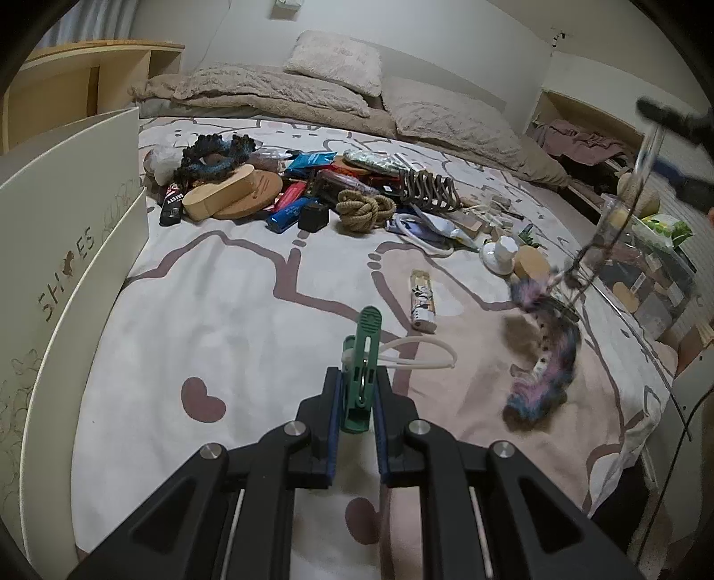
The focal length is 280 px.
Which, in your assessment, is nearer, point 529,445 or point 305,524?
point 305,524

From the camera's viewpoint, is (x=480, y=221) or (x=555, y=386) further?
(x=480, y=221)

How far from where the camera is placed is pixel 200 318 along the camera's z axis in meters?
0.162

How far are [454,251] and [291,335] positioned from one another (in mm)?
238

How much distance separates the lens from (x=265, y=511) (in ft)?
0.148

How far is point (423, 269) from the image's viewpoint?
10.86 inches

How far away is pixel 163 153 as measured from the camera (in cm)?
24.3

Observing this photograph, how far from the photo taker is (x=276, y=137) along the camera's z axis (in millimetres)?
545

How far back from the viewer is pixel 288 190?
31.5cm

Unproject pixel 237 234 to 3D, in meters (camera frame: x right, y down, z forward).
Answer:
(-0.114, -0.070, 0.245)

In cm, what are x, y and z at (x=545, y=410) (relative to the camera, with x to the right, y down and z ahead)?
(14.4, 7.8, 15.8)

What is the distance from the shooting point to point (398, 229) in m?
0.314

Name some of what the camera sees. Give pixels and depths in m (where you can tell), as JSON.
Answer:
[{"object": "patterned bedspread", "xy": [214, 286], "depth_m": 0.186}, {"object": "small printed tube", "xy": [422, 301], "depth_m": 0.220}, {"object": "knotted rope", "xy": [364, 209]}, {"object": "white shoe box", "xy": [76, 250]}, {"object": "green clothespin", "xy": [363, 357], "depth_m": 0.110}]

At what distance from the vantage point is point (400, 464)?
0.066m

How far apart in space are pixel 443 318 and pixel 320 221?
0.161 meters

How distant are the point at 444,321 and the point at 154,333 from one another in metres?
0.218

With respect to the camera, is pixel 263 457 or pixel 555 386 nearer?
pixel 263 457

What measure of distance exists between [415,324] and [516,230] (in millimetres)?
384
